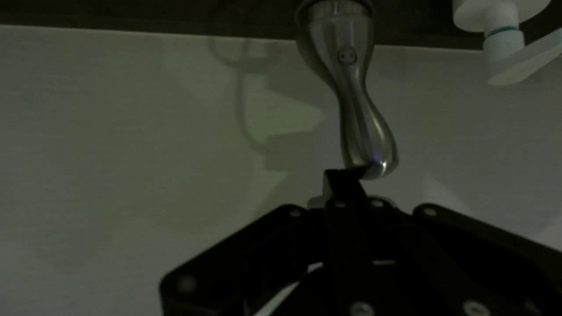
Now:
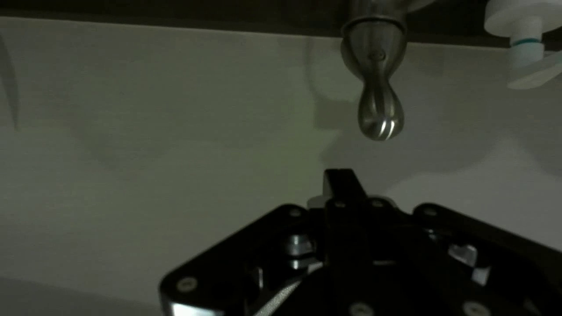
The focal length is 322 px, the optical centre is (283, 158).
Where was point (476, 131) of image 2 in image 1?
[446, 140]
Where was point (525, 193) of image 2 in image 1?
[502, 204]
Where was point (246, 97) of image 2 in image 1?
[184, 112]
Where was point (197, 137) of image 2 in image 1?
[124, 165]
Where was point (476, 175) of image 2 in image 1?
[451, 188]
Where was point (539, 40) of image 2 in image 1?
[517, 28]
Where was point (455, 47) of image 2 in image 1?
[417, 49]
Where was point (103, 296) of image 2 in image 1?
out of view
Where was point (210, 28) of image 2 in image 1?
[136, 31]
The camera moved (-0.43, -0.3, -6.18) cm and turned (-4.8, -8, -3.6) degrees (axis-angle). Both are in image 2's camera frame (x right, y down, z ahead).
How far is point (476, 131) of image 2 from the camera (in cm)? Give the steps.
Match in image 1: (446, 140)
Lens distortion: small
Without the rotation = (446, 140) rotated by (4.8, 8, 3.6) degrees = (511, 123)
Disparity in x = 511 − 476 = 35 px
Pixels from centre = 511 − 283 = 228 px
Depth = (focal length × move right − pixels from centre × move ahead) ÷ disparity = (322 × (-0.43) − 228 × (-6.18)) ÷ 35 = (-138.46 − (-1409.04)) ÷ 35 = 1270.58 ÷ 35 = 36.3 cm
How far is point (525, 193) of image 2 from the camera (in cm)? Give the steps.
Match in image 1: (502, 204)
Lens distortion: small
Without the rotation = (502, 204) rotated by (4.8, 8, 3.6) degrees = (569, 197)
Disparity in x = 569 − 525 = 44 px
Pixels from centre = 569 − 283 = 286 px
Depth = (focal length × move right − pixels from centre × move ahead) ÷ disparity = (322 × (-0.43) − 286 × (-6.18)) ÷ 44 = (-138.46 − (-1767.48)) ÷ 44 = 1629.02 ÷ 44 = 37.0 cm
